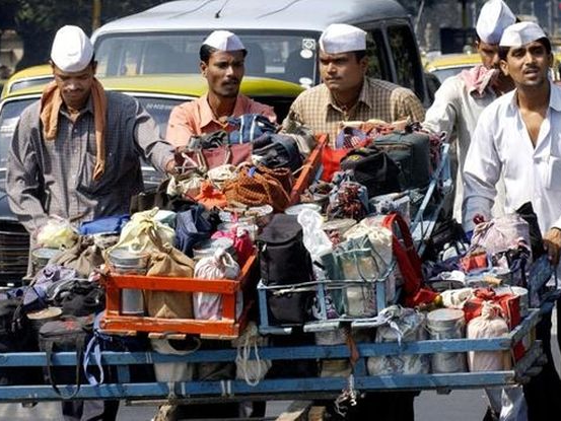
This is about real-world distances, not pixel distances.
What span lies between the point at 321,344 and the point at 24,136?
4630 mm

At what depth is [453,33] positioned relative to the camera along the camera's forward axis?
77.3 metres

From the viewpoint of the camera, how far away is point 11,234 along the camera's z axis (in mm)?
22304

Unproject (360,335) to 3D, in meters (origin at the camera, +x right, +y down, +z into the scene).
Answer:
(0.28, 0.43, 13.41)

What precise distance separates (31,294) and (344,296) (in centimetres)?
164

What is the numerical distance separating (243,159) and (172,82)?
8992mm

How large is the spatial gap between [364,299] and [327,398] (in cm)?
49

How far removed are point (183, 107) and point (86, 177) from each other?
1.78 meters

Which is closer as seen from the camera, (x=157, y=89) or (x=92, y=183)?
(x=92, y=183)

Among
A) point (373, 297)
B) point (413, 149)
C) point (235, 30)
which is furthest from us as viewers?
point (235, 30)

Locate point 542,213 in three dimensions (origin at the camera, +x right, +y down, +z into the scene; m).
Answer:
(1.08, 0.01, 15.98)

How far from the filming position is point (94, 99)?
57.5 feet

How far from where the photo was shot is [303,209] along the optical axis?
14.4 metres

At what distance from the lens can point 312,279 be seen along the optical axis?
13.4 metres

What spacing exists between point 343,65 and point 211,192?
11.3 ft

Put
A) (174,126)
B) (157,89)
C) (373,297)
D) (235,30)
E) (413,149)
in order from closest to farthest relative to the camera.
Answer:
(373,297) → (413,149) → (174,126) → (157,89) → (235,30)

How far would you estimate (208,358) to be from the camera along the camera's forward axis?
13.4m

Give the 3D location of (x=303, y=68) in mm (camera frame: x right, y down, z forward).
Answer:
(170, -1032, 28031)

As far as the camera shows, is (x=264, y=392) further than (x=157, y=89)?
No

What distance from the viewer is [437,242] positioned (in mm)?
16372

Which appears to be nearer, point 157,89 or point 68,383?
point 68,383

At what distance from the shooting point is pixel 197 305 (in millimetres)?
13165

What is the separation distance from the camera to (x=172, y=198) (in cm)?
1455
